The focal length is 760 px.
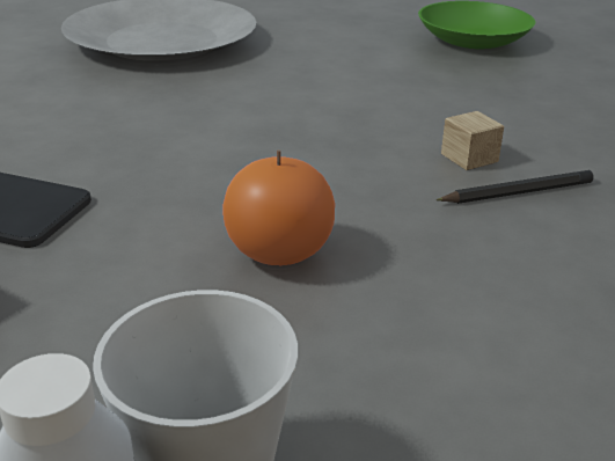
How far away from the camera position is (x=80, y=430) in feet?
0.837

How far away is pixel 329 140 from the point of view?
2.209 feet

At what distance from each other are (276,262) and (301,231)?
31 mm

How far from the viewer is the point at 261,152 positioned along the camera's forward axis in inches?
25.67

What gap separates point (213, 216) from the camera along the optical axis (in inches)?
22.12

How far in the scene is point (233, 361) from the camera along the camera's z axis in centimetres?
36.7

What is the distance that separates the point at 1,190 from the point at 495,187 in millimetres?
375

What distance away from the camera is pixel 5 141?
662 millimetres

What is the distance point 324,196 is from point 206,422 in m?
0.222

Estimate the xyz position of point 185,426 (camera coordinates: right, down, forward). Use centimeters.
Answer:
(-4.6, 7.4, 28.6)

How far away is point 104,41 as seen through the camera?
2.880ft

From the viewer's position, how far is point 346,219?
0.560 m

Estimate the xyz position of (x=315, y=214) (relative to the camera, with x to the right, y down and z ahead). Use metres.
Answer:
(0.005, -0.010, 0.475)

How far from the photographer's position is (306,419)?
15.42 inches

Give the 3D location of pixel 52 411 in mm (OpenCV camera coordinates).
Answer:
(-81, 58, 245)
